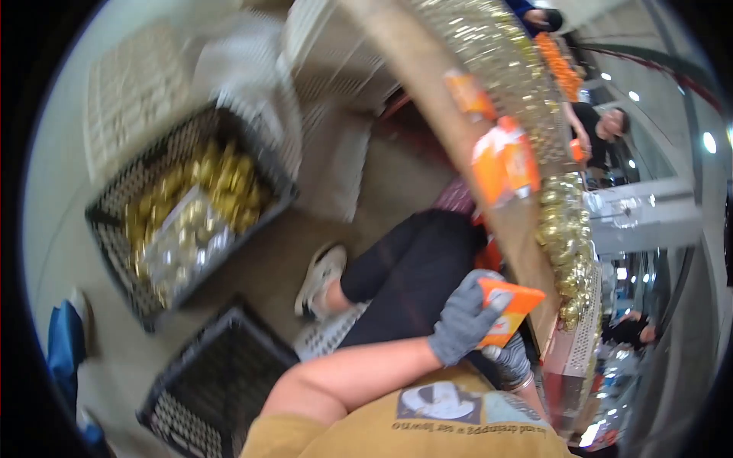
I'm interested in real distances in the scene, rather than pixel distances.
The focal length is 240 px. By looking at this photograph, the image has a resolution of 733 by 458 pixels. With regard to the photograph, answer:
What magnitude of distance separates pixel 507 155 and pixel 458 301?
0.249 metres

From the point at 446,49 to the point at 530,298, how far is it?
492 mm

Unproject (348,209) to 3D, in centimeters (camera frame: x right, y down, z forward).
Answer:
(-11.6, -7.4, 74.9)

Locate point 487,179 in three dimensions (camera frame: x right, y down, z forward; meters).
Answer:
(0.174, -0.090, 0.366)

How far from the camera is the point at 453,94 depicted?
36.1 cm

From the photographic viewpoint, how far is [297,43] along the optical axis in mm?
413

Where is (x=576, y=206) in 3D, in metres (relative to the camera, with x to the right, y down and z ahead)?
(0.755, -0.106, 0.694)

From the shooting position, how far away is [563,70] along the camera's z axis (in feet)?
8.040

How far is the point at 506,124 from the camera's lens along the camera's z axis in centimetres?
39.1

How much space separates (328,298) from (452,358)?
353mm

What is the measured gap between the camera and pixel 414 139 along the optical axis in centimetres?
92.0

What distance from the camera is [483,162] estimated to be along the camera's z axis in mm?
353

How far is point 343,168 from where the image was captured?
0.752 meters

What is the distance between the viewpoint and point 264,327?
582mm

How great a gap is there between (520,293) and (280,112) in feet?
2.243

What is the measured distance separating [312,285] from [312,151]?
1.377 feet

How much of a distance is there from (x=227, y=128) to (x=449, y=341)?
69.5cm

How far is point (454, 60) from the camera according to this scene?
1.244ft
